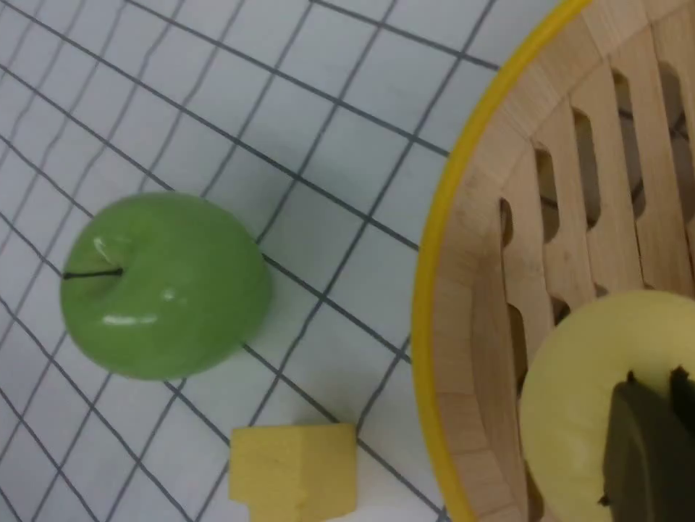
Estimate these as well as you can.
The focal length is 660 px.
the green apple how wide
3.3 inches.
